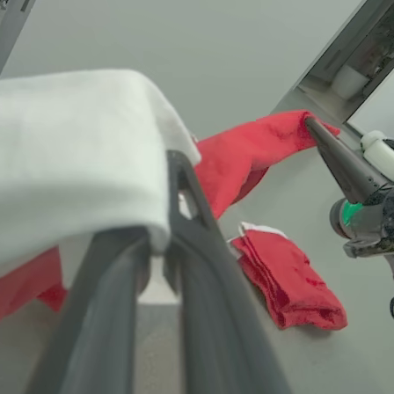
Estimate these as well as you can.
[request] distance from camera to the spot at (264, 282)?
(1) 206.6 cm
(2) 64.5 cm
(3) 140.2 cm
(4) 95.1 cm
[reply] 2
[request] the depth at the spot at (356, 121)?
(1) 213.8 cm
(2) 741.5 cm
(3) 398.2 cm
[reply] 3
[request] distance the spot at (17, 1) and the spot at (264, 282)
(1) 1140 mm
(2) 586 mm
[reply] 2
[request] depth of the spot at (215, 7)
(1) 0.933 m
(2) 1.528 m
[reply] 1
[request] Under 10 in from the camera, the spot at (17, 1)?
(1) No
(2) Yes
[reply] 1
